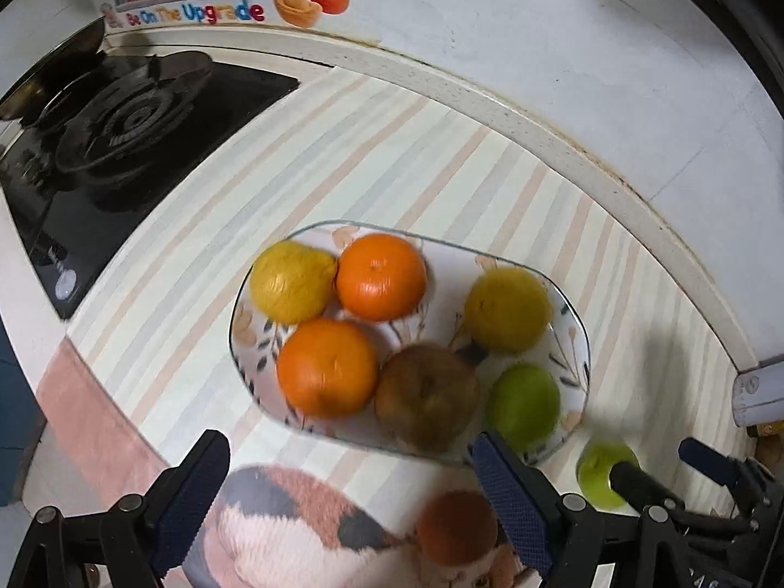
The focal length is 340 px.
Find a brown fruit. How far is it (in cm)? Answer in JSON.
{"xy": [427, 396], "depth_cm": 17.6}
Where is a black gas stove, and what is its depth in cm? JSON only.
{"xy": [129, 126], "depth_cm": 31.1}
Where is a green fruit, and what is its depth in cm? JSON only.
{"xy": [524, 402], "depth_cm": 18.7}
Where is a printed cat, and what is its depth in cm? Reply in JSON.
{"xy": [347, 557], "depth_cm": 21.4}
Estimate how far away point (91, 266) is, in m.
0.28
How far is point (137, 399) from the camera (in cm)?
24.5
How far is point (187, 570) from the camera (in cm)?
20.8
